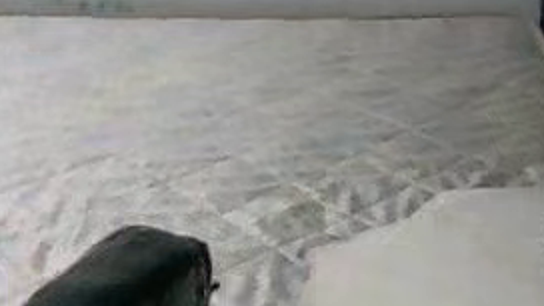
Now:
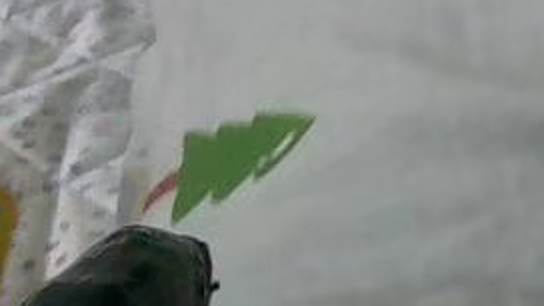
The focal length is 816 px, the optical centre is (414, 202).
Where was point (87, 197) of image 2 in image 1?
out of view
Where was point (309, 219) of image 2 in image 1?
out of view
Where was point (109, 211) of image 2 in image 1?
out of view
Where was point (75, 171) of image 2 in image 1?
out of view
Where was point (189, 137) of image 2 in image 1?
out of view
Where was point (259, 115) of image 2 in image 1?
out of view
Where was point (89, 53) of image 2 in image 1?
out of view
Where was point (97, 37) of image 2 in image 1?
out of view
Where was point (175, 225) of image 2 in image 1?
out of view
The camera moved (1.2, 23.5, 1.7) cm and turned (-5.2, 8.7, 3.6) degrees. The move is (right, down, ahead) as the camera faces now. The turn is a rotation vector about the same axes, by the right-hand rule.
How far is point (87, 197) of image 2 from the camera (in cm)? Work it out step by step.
Same point in image 1: out of view, so can't triangulate
Depth ≈ 42.5 cm
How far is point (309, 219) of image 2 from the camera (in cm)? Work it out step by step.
Same point in image 1: out of view, so can't triangulate
Depth ≈ 21.4 cm
